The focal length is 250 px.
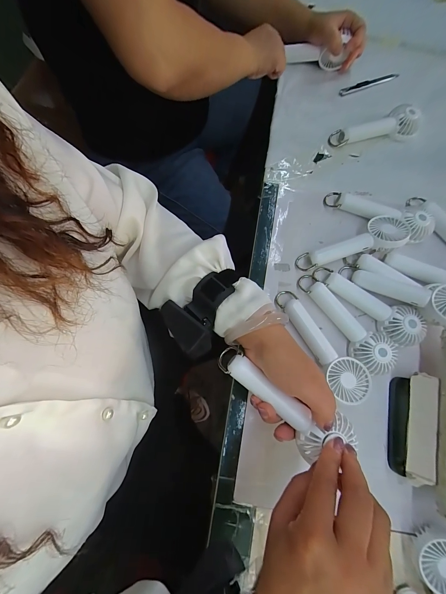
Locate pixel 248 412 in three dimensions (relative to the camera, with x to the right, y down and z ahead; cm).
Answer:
(3.3, 15.1, 33.0)

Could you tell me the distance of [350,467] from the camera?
0.213 metres

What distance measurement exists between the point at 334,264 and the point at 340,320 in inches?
3.38

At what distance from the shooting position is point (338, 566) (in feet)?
0.526

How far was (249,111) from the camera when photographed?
63.3cm

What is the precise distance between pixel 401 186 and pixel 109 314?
19.37 inches

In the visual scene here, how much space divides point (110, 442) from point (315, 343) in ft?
0.833

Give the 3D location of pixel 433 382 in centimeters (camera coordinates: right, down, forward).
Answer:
(26.5, 10.8, 31.9)

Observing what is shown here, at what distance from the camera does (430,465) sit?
29.4 cm

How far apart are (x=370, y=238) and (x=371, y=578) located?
1.171 feet

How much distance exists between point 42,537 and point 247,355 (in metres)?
0.196

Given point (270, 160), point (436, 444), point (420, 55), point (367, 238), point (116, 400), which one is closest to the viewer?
point (116, 400)

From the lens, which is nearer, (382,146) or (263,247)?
(263,247)

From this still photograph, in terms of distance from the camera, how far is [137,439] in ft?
1.006

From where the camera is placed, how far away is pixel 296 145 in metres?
0.431

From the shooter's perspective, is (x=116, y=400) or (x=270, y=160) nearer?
(x=116, y=400)

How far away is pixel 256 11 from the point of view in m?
0.489

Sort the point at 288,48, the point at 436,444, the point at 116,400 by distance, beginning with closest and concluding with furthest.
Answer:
1. the point at 116,400
2. the point at 436,444
3. the point at 288,48

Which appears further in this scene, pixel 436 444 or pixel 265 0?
pixel 265 0

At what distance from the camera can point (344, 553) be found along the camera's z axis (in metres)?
0.164

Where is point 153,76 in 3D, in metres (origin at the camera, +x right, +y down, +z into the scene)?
(-0.086, -0.275, 0.316)

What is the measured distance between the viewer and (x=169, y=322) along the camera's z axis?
0.961ft

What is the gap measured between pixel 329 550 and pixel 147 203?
1.120 feet
